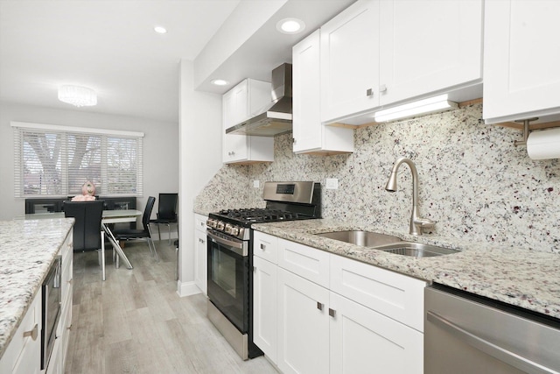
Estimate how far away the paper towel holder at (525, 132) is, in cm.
116.0
